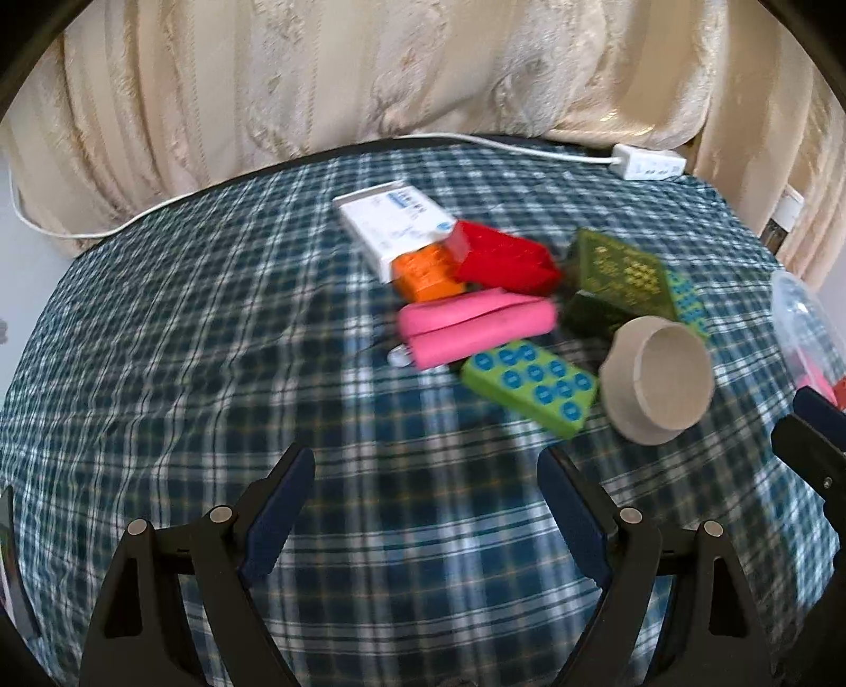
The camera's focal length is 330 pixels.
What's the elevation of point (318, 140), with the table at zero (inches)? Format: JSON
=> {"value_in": 0.8}
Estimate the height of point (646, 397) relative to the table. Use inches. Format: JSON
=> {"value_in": 1.0}
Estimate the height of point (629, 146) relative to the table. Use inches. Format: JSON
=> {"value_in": 1.8}
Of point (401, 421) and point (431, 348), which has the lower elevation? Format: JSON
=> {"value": "point (401, 421)"}
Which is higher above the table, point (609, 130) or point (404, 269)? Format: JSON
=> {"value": "point (609, 130)"}
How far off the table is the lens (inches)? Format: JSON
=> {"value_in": 5.3}
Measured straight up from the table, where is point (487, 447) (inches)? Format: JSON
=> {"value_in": 0.0}
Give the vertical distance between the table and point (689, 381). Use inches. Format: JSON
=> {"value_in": 1.2}
